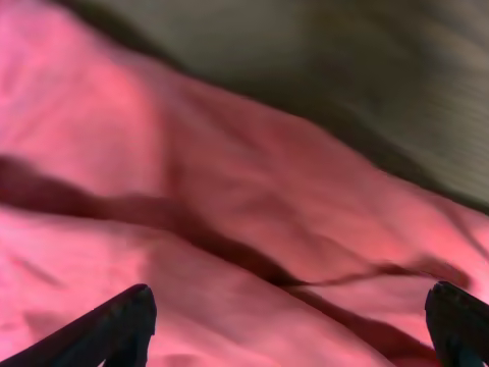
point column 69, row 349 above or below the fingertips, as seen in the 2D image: below
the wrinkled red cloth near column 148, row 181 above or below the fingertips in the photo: above
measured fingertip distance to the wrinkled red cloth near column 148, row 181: 94mm
